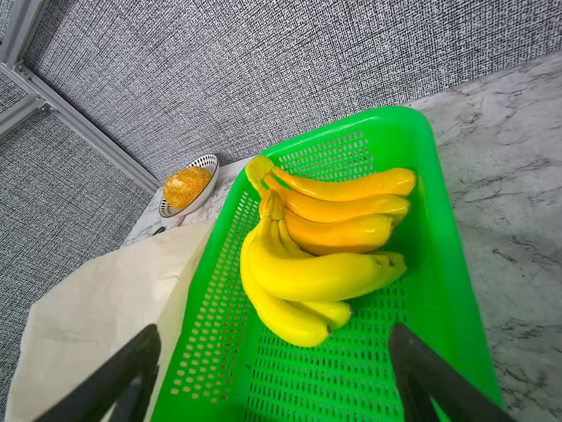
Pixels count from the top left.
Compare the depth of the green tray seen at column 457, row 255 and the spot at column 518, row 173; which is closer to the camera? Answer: green tray seen at column 457, row 255
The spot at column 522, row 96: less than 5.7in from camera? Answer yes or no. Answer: No.
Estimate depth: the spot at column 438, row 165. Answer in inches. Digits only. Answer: 8.4
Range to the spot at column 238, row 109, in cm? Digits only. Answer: 53.6
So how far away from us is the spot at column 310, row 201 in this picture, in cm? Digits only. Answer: 32.7
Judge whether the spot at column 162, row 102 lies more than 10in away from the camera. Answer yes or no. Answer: Yes.
